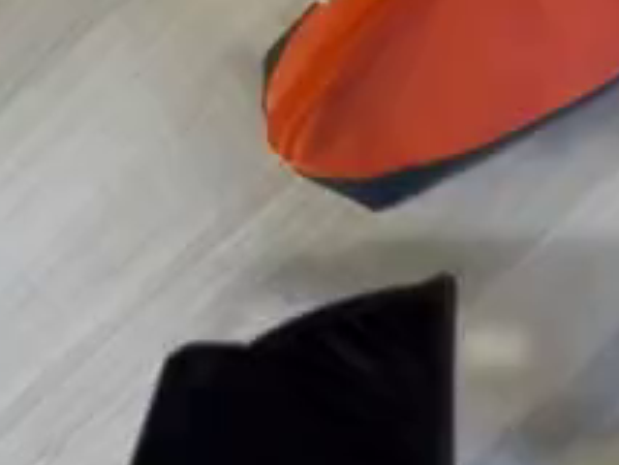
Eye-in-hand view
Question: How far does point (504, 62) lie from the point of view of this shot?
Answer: 35.1 centimeters

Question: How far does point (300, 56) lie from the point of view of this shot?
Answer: 35.5 centimeters

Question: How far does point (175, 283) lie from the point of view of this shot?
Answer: 42.4 centimeters

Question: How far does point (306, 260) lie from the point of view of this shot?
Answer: 41.7 centimeters

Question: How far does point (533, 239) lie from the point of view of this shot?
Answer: 40.4 centimeters

